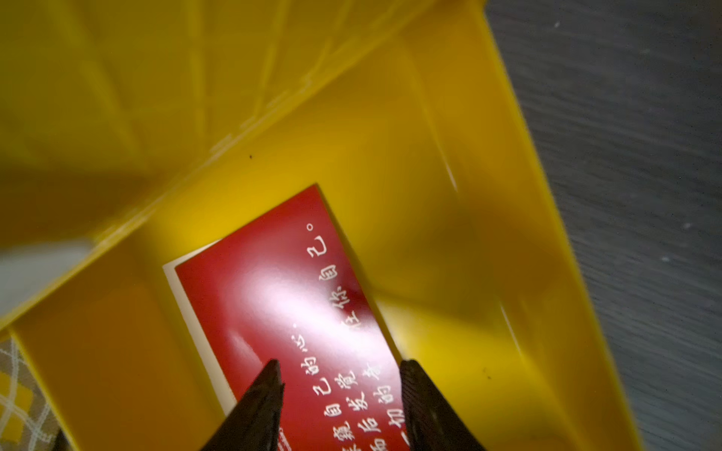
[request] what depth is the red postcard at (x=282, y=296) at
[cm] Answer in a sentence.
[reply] The red postcard at (x=282, y=296) sits 13.9 cm from the camera.
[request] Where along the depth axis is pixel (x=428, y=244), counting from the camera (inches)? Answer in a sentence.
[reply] The distance between the lens and pixel (x=428, y=244) is 4.7 in.
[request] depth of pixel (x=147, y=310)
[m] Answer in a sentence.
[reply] The camera sees pixel (x=147, y=310) at a depth of 0.148 m.
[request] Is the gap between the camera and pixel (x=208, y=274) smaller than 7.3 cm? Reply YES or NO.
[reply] NO
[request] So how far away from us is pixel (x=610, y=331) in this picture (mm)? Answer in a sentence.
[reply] Looking through the camera, pixel (x=610, y=331) is about 109 mm away.
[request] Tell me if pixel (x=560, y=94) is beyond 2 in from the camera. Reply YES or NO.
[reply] YES
